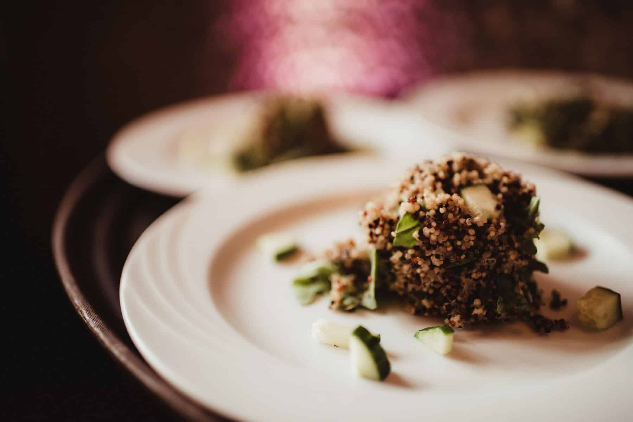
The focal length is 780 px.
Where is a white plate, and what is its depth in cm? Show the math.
Position in the image: (220, 119)
Endpoints: (106, 154), (443, 149)
Apparent size = √((443 − 106)² + (154 − 149)²) = 337 px
Physical size ≈ 24.8 cm
Depth = focal length × physical size / apparent size = 780 × 24.8 / 337 = 57.4 cm
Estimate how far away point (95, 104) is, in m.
0.744
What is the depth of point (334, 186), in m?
0.461
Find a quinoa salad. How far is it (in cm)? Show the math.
Position in the image: (447, 247)
Endpoints: (295, 281), (538, 236)
Apparent size = √((538 − 295)² + (281 − 236)²) = 247 px
Physical size ≈ 11.0 cm
Depth = focal length × physical size / apparent size = 780 × 11.0 / 247 = 34.7 cm
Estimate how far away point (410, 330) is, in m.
0.346
